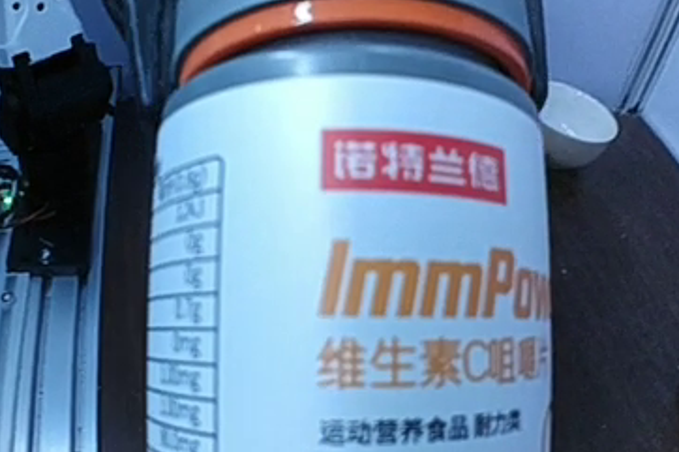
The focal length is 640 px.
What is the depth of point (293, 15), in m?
0.068
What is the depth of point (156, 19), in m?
0.089
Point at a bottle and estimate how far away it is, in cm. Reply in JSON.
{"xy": [349, 302], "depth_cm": 6.1}
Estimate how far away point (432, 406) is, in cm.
6.0
